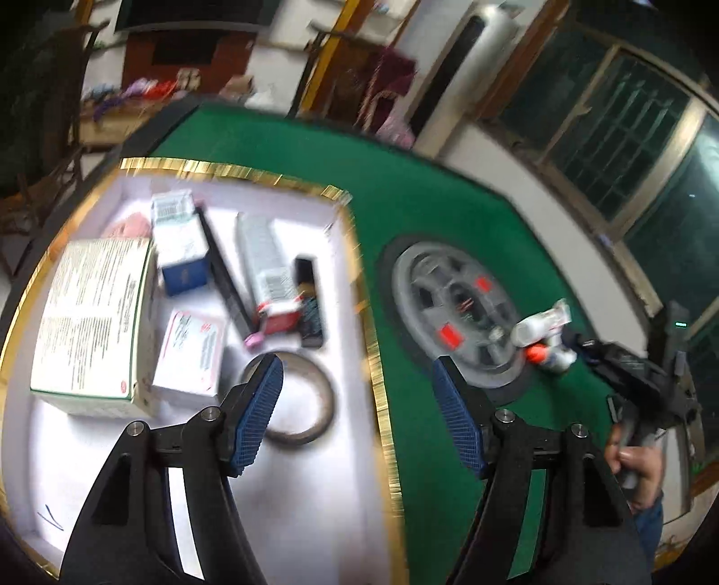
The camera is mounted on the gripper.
* **farther one between the surface at (459, 398) and the surface at (473, 157):** The surface at (473, 157)
* **the surface at (459, 108) distance from lens:** 149.9 centimeters
* **closest to lens, the surface at (428, 239) or the surface at (323, 463):** The surface at (323, 463)
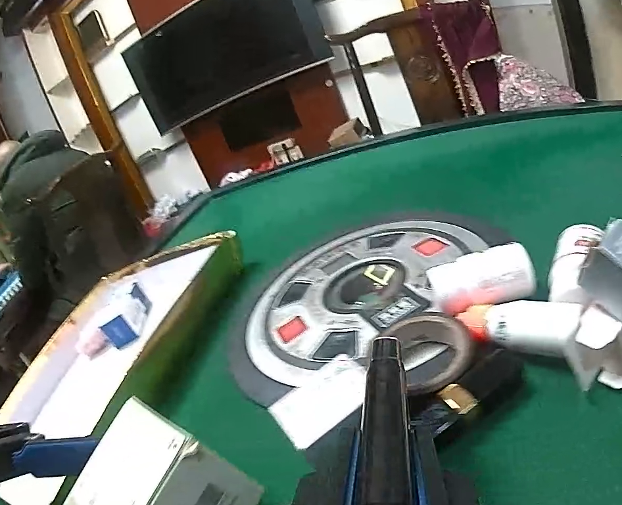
* **farther one between the surface at (162, 125) and the surface at (480, 224):** The surface at (162, 125)
* **the surface at (601, 206) distance from lens:** 27.0 centimeters
* **closest to lens, the surface at (613, 113) or the surface at (227, 290):** The surface at (227, 290)
